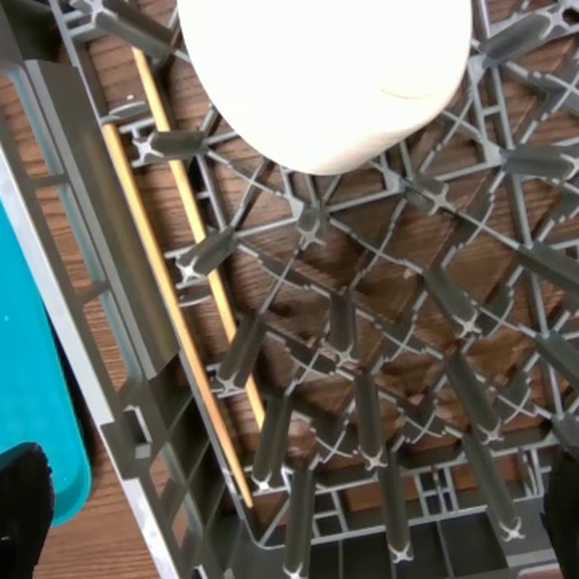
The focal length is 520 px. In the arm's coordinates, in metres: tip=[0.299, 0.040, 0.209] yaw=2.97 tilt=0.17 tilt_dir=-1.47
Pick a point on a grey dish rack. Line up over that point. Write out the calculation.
Grey dish rack: pixel (457, 531)
Where the gripper would land: (318, 251)
Error right in the picture ≈ 0.088 m
Error up in the picture ≈ -0.169 m
Picture right, in the arm's axes = (cos(yaw), sin(yaw)) = (cos(2.97), sin(2.97)) = (-0.985, 0.171)
Picture up, in the arm's axes = (-sin(yaw), cos(yaw)) = (-0.171, -0.985)
Move = error right × picture right + error up × picture up = 0.088 × (-0.985, 0.171) + (-0.169) × (-0.171, -0.985) = (-0.058, 0.182) m
Target = tip + move = (0.299, 0.040) + (-0.058, 0.182) = (0.241, 0.222) m
Length of the move = √((-0.058)² + 0.182²) = 0.191 m
Lined up before moving (within 0.02 m)? 0.191 ≥ 0.02, so no
